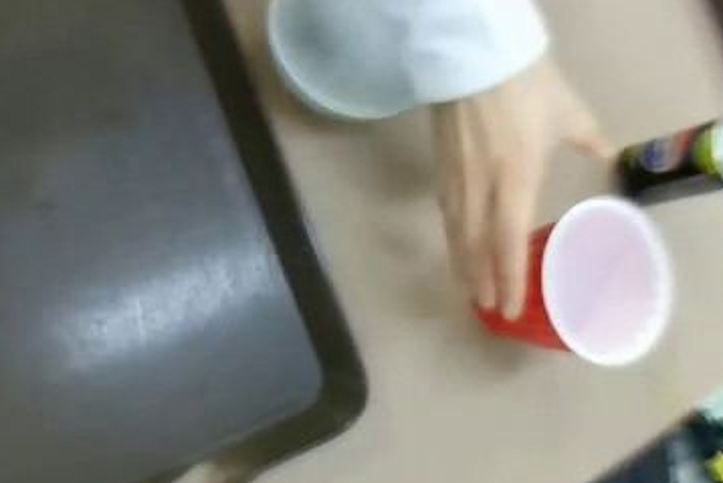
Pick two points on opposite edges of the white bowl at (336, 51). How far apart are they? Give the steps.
Real span ≈ 11.4 cm
Edge pixels: (271, 0), (403, 110)
Span in pixels = √((403 - 271)² + (110 - 0)²) = 172 px
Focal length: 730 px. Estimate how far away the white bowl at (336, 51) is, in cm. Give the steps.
Distance from the camera = focal length × real span / span in pixels = 730 × 11.4 / 172 = 48.4 cm
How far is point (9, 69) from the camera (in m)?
0.408
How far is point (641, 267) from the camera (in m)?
0.441
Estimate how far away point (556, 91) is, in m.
0.372
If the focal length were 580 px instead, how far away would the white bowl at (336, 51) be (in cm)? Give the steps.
Distance from the camera = focal length × real span / span in pixels = 580 × 11.4 / 172 = 38.4 cm
